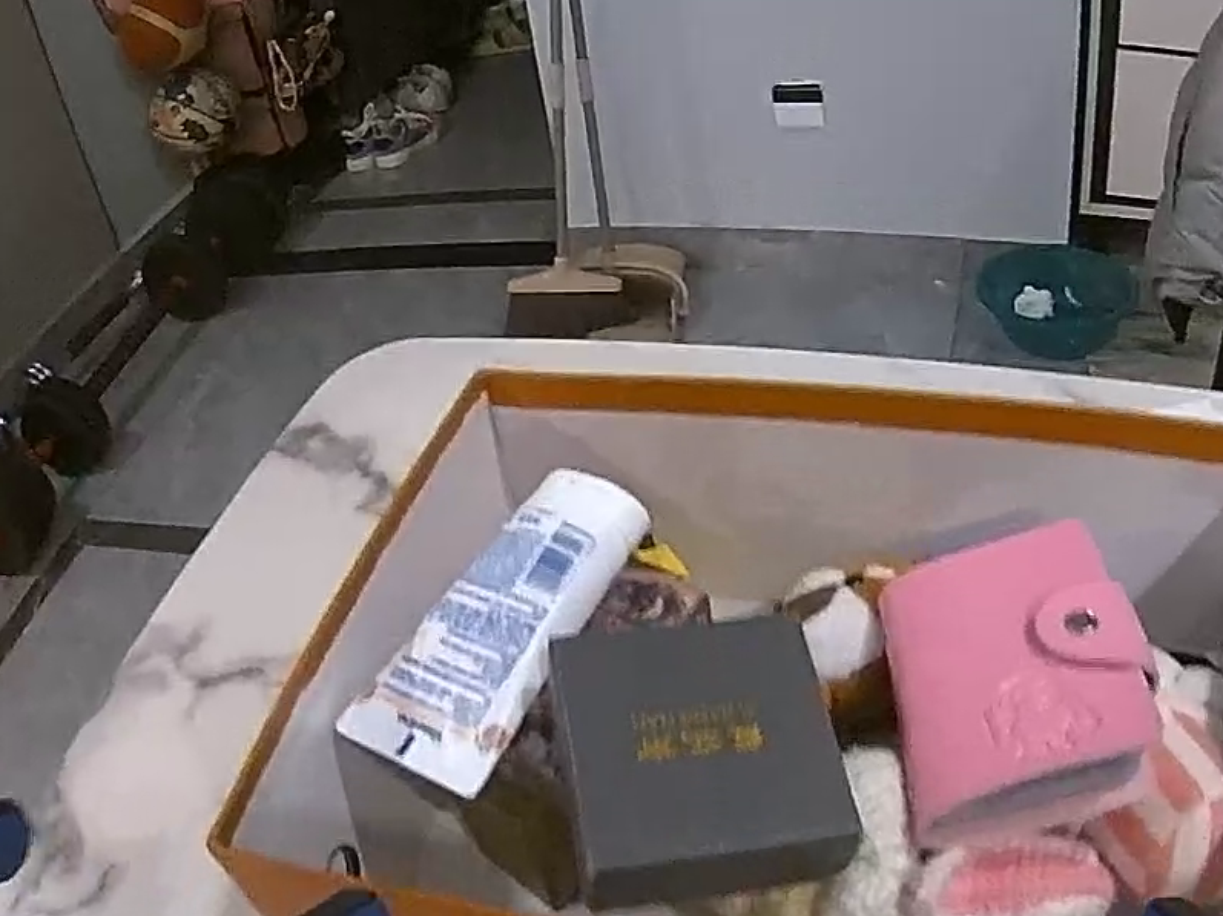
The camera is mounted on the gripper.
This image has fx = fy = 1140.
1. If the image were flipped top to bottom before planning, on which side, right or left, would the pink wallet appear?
right
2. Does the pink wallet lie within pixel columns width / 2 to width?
yes
